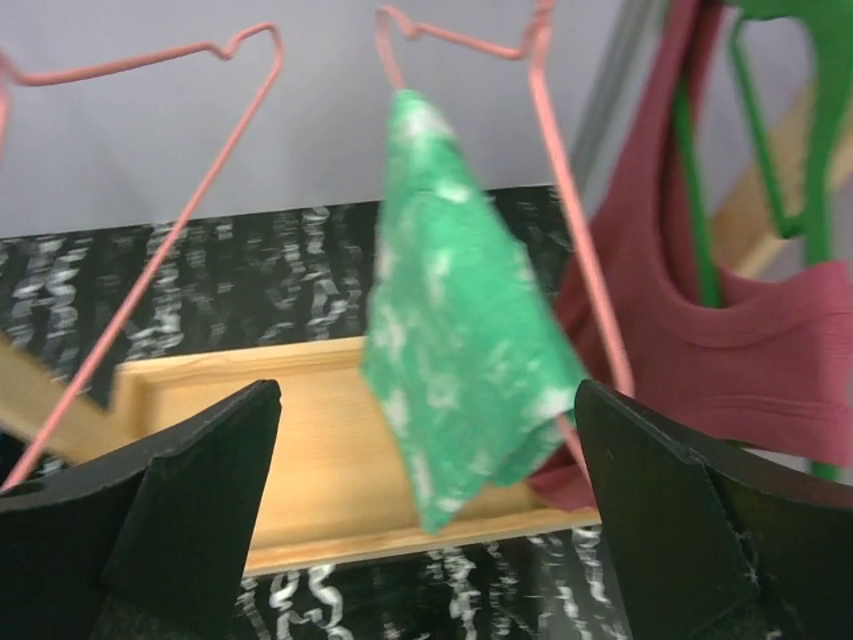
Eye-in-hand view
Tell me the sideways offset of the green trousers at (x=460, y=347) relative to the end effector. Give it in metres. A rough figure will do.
Something like 0.02 metres right.

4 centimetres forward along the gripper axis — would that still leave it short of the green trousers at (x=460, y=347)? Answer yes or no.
yes

